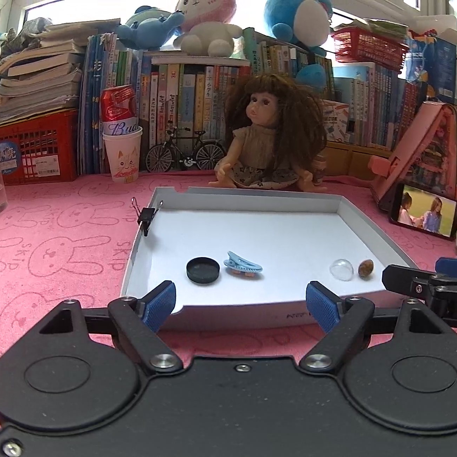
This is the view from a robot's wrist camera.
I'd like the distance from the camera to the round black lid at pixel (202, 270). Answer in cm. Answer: 26 cm.
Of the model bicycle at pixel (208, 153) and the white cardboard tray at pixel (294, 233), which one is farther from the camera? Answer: The model bicycle.
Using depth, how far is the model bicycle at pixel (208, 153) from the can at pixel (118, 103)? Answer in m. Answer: 0.22 m.
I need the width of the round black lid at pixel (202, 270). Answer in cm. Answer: 3 cm.
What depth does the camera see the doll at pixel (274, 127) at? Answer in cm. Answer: 45 cm.
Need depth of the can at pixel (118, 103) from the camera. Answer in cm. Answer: 38 cm.
